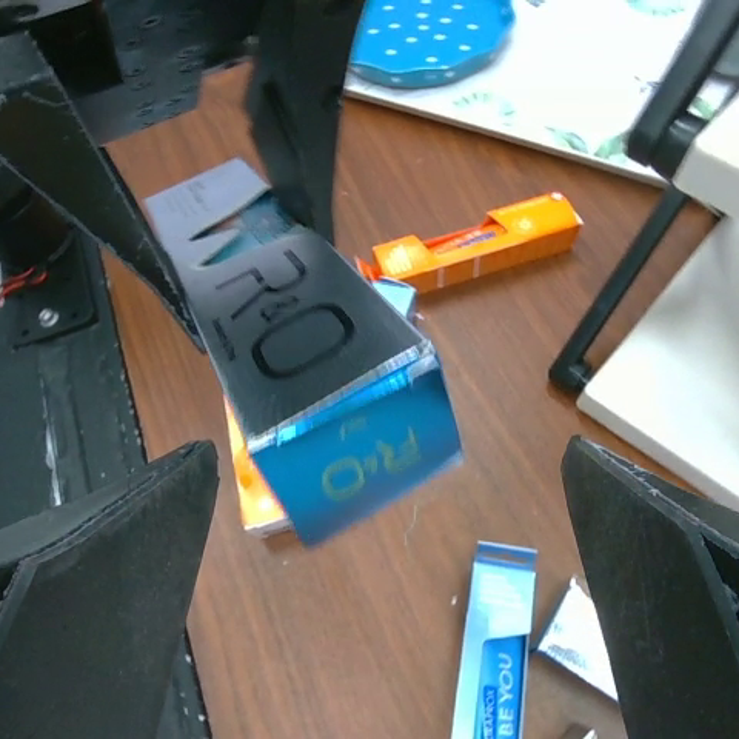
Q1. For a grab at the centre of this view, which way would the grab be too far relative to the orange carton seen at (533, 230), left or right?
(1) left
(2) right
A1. (1)

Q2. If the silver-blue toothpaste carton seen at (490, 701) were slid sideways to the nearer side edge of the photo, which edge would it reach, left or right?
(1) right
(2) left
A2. (1)

